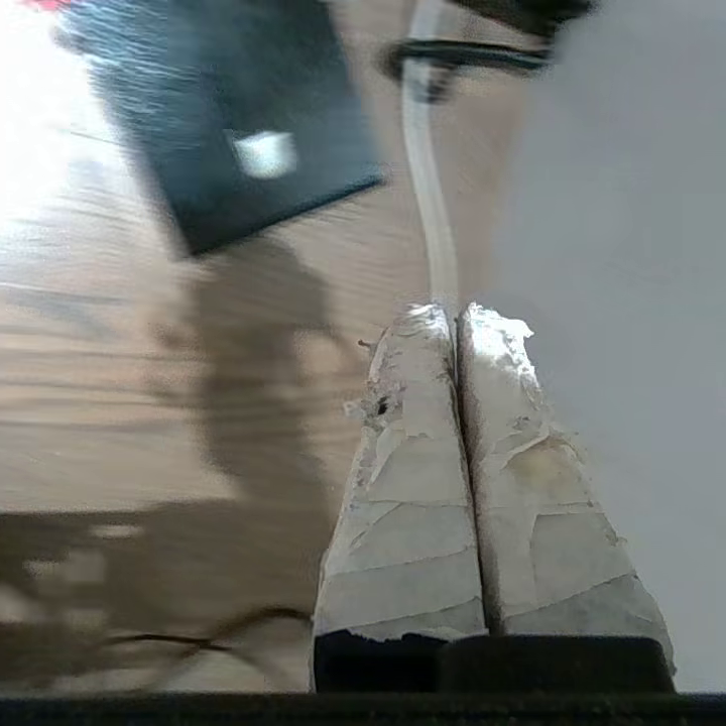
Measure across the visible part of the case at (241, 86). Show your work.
Real size ≈ 15.9 cm
Endpoints: (123, 135), (342, 46)
Apparent size = √((342 − 123)² + (135 − 46)²) = 236 px
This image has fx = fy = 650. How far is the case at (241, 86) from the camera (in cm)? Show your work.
Distance from the camera = focal length × real size / apparent size = 650 × 15.9 / 236 = 43.8 cm
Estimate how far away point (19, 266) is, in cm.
53.1
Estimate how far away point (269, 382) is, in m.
0.653
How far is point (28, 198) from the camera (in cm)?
51.9
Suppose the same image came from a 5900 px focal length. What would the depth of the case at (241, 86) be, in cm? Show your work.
Distance from the camera = focal length × real size / apparent size = 5900 × 15.9 / 236 = 397.5 cm
